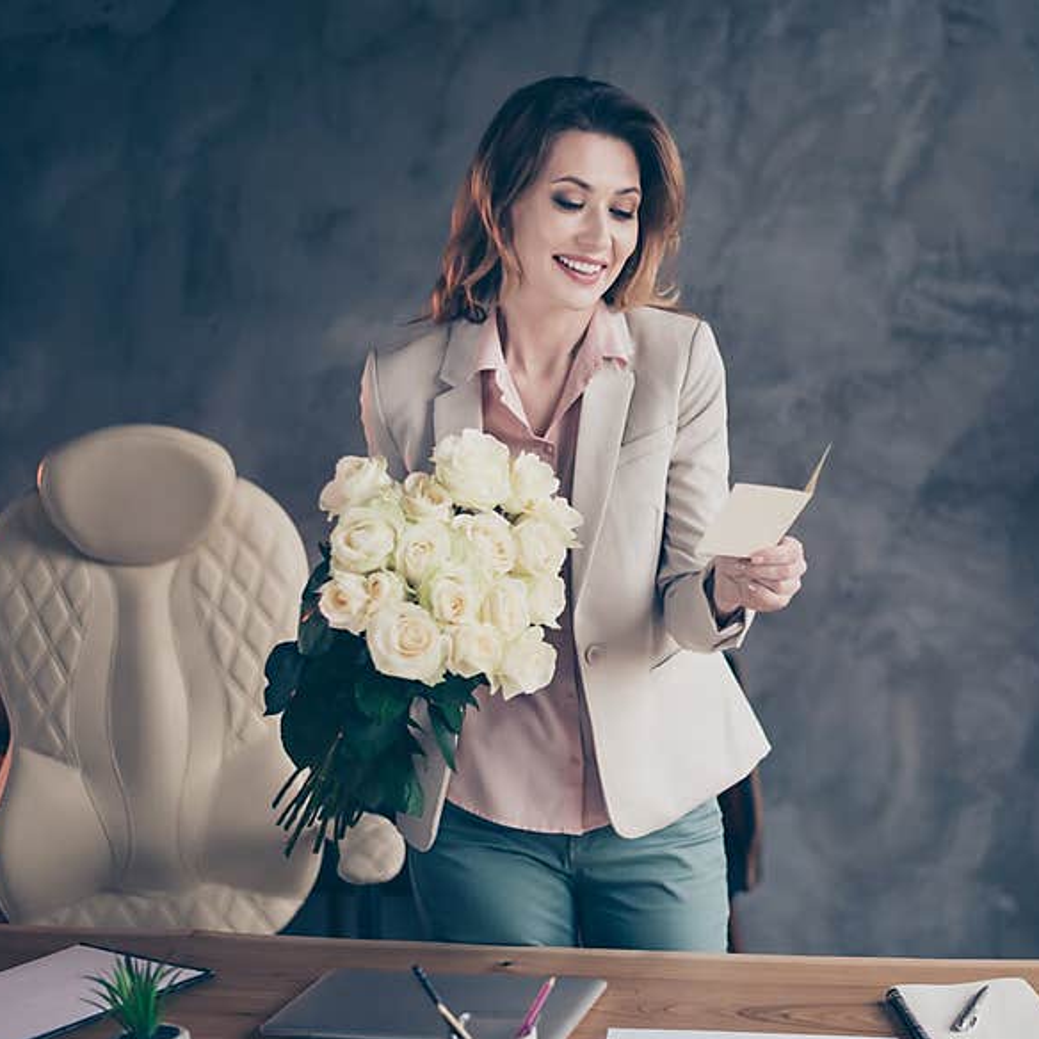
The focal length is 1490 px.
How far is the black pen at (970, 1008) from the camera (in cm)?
136.0
